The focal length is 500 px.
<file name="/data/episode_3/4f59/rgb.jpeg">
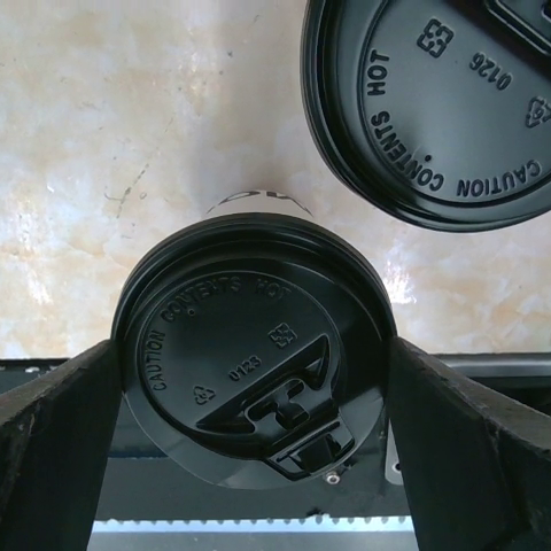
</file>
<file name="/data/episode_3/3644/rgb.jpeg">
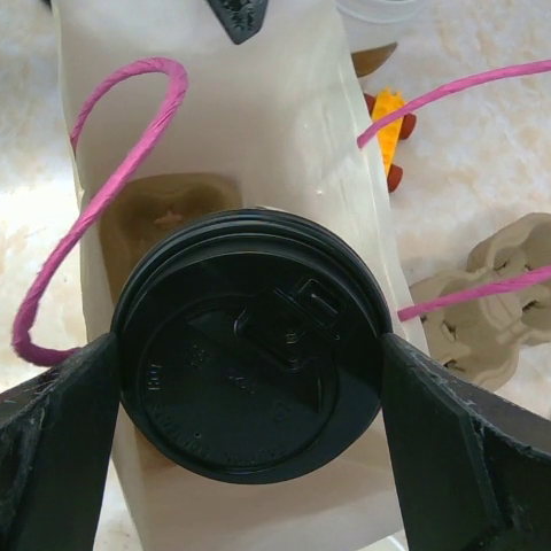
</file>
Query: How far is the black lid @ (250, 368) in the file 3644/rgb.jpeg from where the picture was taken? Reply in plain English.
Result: 13.7 cm.
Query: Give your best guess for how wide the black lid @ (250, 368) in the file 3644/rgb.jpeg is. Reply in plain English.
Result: My estimate is 7.5 cm.
